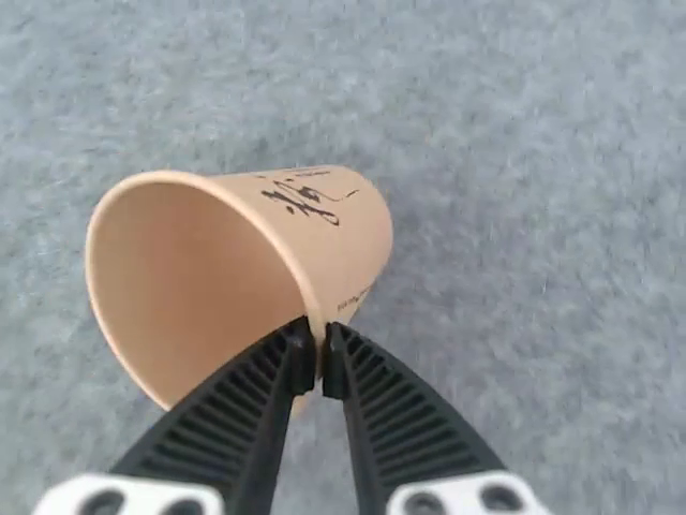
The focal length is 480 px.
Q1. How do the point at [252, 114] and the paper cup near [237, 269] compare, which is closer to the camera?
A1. The paper cup near [237, 269].

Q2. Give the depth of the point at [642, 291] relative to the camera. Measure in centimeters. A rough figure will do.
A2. 23 cm.

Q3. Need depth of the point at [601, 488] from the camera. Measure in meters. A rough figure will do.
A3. 0.21 m.

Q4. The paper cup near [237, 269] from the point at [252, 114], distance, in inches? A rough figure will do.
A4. 4 in.

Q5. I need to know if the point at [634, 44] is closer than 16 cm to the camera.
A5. No.

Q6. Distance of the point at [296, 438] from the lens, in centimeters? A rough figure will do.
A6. 20 cm.

